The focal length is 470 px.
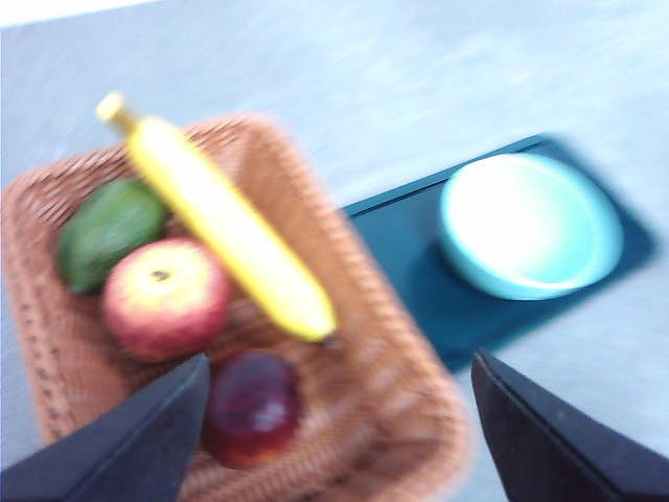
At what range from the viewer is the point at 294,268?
0.315m

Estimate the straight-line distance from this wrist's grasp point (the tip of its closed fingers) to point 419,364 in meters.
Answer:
0.160

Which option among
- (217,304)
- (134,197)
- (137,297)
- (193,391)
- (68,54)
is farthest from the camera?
(68,54)

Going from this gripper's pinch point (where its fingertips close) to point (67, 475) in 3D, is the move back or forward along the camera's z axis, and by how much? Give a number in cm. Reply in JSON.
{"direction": "back", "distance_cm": 5.1}

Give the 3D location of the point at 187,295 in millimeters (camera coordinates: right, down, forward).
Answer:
(-87, 25, 268)

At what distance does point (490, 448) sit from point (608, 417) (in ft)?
0.923

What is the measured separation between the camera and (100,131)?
42.8 cm

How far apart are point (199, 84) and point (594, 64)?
0.463 m

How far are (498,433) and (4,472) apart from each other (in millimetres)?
93

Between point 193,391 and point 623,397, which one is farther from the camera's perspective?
point 623,397

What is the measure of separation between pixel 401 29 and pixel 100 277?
449 mm

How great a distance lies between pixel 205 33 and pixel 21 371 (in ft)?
1.264

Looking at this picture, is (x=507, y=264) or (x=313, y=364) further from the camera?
(x=507, y=264)

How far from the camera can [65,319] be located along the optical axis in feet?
0.931

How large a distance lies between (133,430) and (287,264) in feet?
0.753

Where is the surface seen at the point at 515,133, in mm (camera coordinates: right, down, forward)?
(179, -122, 491)

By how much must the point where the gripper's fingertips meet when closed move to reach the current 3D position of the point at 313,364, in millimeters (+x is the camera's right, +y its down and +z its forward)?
(-21, 47, 199)

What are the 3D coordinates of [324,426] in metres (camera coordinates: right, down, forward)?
(-0.011, 0.111, 0.302)

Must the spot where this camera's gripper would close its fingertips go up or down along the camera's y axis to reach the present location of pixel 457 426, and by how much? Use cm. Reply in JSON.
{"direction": "down", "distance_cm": 6.6}

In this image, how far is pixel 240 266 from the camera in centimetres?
31.1

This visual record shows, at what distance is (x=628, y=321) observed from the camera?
0.382 m

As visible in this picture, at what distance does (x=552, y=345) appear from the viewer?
14.28 inches

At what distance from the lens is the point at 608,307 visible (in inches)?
15.25

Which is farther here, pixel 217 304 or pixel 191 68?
pixel 191 68

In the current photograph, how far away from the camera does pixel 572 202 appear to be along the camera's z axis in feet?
1.250

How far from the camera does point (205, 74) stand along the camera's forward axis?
0.484 metres

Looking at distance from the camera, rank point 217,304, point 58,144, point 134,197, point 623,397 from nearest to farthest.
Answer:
point 217,304 → point 134,197 → point 623,397 → point 58,144
